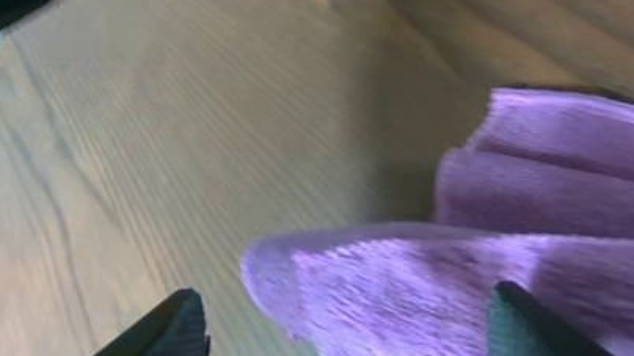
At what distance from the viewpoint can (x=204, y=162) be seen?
10.98 inches

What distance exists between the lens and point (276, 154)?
24.0 cm

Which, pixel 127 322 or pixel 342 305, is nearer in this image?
pixel 342 305

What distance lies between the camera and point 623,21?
14.2 cm

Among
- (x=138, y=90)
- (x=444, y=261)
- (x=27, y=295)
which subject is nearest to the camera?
(x=444, y=261)

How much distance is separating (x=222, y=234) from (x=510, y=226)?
154 millimetres

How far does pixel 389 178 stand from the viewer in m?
0.194

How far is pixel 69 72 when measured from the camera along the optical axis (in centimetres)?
43.6

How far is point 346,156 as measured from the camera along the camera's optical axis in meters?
0.210

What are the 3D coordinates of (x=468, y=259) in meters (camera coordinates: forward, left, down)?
(0.131, -0.039, 0.021)

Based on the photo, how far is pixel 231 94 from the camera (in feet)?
0.890

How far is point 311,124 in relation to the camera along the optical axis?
0.227m

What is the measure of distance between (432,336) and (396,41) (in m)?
0.114

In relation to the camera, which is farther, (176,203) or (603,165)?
(176,203)

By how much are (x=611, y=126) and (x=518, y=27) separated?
0.047 metres

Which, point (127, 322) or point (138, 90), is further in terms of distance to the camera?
point (138, 90)

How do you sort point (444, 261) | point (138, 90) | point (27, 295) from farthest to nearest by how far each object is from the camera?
point (27, 295) > point (138, 90) > point (444, 261)

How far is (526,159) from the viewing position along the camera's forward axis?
0.153 meters

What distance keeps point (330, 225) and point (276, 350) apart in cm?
6.0

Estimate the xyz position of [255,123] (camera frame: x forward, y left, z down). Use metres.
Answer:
(0.254, 0.030, -0.028)

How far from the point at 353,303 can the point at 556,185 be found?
0.066m

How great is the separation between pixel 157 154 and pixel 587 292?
10.12 inches

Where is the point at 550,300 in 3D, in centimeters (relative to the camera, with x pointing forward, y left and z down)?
(12.1, -5.6, 2.9)
